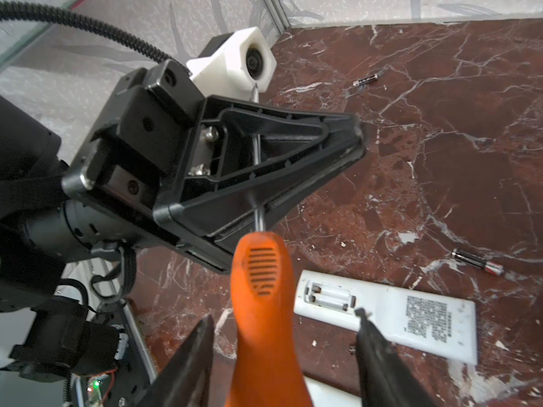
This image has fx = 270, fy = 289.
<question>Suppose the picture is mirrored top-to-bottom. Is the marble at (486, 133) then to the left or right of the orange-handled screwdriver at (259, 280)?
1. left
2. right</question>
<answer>2</answer>
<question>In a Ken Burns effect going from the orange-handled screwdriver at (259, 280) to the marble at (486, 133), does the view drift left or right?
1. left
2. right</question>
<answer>2</answer>
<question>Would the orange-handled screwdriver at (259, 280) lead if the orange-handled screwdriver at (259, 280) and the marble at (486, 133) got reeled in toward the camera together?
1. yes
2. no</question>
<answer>1</answer>
